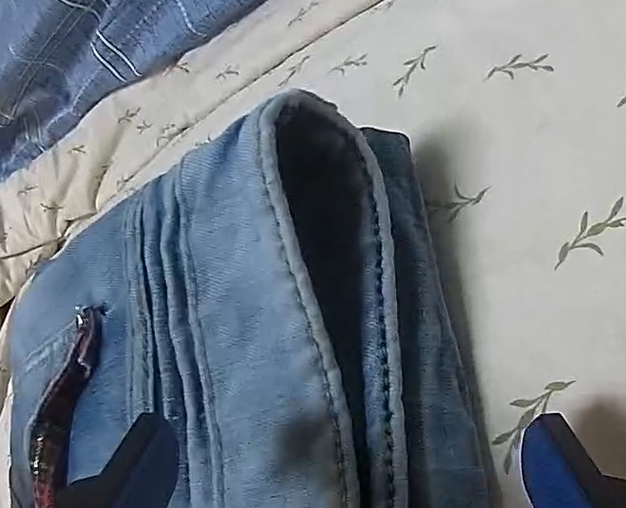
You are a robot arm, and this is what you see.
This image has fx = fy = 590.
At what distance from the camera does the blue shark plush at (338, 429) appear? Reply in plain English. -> I can't see the blue shark plush here.
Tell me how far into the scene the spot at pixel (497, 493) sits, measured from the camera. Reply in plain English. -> Depth: 13.4 centimetres.
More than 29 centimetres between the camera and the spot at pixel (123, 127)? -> yes
